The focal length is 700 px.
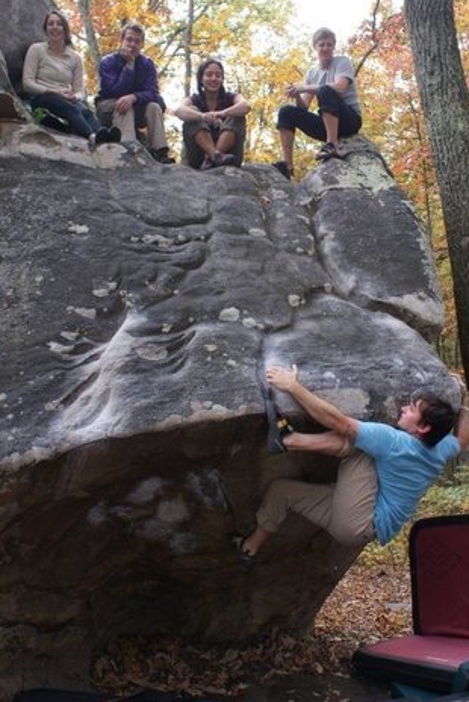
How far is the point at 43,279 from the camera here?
4272mm

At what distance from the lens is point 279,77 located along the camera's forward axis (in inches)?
583

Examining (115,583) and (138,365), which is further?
(115,583)

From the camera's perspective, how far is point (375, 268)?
480cm

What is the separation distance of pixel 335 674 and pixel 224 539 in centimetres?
141

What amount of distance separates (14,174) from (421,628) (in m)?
4.23

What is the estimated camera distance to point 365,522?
395 cm

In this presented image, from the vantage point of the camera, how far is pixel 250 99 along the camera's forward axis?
15.5m

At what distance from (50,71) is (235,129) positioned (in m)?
1.71

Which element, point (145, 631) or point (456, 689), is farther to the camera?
point (145, 631)

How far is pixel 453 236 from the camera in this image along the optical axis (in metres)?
6.03

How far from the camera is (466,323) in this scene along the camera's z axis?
5.85 m

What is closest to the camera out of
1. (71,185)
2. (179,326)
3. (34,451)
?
(34,451)

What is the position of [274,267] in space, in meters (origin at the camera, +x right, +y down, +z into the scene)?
(0.27, -0.57, 4.69)

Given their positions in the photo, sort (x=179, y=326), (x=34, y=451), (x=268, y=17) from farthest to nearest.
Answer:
(x=268, y=17) > (x=179, y=326) > (x=34, y=451)

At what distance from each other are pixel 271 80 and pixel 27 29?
9439 millimetres

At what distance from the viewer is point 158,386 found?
364 centimetres

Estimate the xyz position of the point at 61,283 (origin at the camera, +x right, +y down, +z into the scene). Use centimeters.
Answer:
(-106, -41, 426)

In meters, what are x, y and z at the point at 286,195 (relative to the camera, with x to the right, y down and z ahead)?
(0.41, -1.23, 5.47)

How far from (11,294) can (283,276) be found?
1730 millimetres

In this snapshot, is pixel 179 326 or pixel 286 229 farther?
pixel 286 229

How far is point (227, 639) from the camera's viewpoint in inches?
199

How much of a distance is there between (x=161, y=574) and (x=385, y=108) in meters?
14.7
